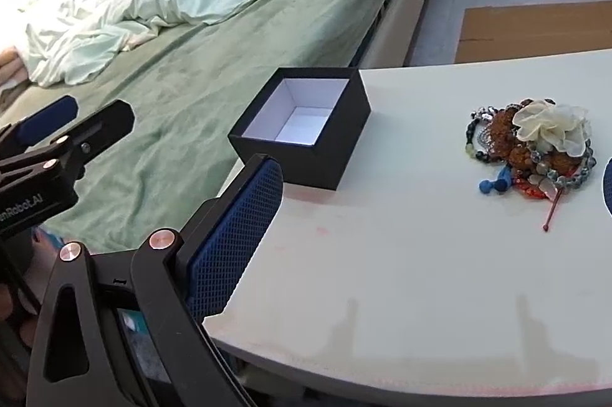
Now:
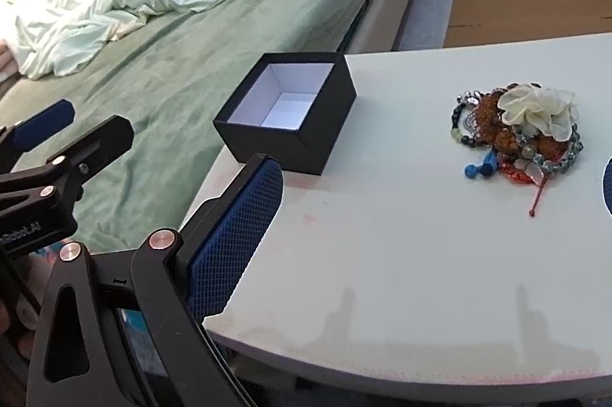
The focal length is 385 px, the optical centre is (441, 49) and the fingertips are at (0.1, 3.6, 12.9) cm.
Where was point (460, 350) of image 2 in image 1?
[463, 360]
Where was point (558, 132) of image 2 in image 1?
[571, 148]
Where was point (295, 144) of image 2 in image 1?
[310, 159]
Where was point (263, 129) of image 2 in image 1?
[277, 144]
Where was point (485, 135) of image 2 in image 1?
[500, 151]
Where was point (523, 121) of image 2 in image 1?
[538, 137]
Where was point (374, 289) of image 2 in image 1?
[382, 300]
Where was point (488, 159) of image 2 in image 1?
[502, 174]
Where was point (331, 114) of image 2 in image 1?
[346, 130]
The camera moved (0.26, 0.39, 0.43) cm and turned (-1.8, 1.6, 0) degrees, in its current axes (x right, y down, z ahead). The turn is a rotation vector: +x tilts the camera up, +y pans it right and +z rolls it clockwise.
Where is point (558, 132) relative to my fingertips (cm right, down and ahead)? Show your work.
Match in image 1: (571, 148)
Lens distortion: small
With the camera's turn undone = (571, 148) rotated by (1.8, -1.6, 0) degrees = (558, 134)
Parallax in y = 134 - 132 = 2 px, too small to triangulate
Depth by eye ≈ 29.2 cm
Right of the camera ≈ 9.3 cm
Down from the camera ≈ 6.7 cm
Offset = (right, down, depth) - fingertips = (9.3, 6.7, 29.2) - (0.1, 3.6, 12.9) = (9.2, 3.1, 16.3) cm
If I closed now, would that point be between the fingertips? no
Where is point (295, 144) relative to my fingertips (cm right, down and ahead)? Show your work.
Match in image 1: (310, 159)
Lens distortion: too large to triangulate
Depth by eye ≈ 30.5 cm
Right of the camera ≈ -12.4 cm
Down from the camera ≈ 8.2 cm
Offset = (right, down, depth) - fingertips = (-12.4, 8.2, 30.5) - (0.1, 3.6, 12.9) = (-12.5, 4.6, 17.6) cm
If I closed now, would that point be between the fingertips? no
